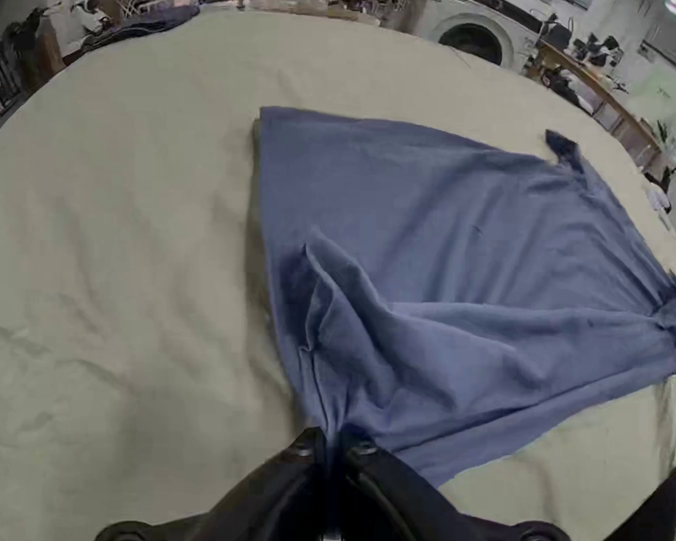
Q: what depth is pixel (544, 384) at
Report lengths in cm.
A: 17.4 centimeters
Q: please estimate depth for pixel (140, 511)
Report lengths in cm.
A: 9.5 centimeters
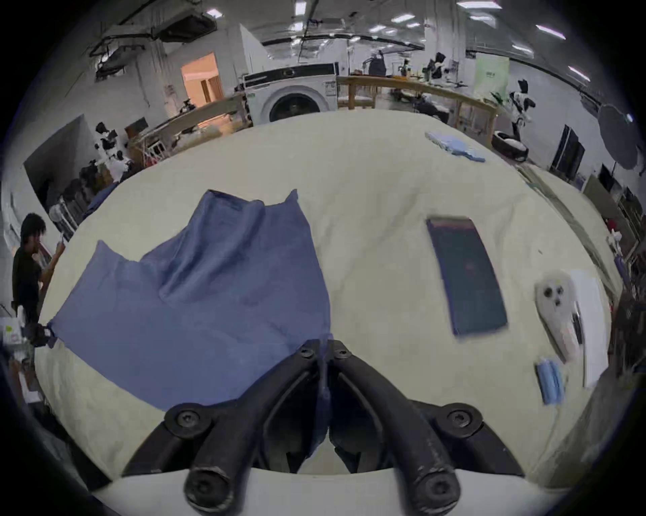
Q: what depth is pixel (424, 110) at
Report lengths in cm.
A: 273.9 centimeters
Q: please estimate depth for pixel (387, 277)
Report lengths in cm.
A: 19.0 centimeters
